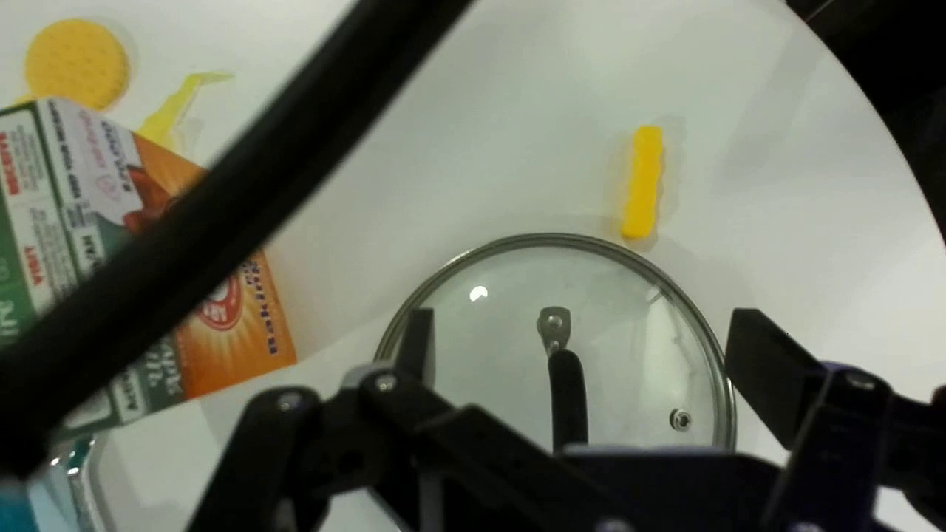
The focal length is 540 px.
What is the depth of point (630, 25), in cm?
27.2
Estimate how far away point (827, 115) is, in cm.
26.9
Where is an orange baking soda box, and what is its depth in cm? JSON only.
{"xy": [237, 324], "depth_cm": 20.4}
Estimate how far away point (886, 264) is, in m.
0.26
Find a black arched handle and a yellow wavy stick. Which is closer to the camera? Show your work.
Black arched handle: pixel (567, 396), depth ≈ 19.7 cm
Yellow wavy stick: pixel (643, 185), depth ≈ 25.9 cm
Comparison: 19.7 < 25.9
Closer: black arched handle
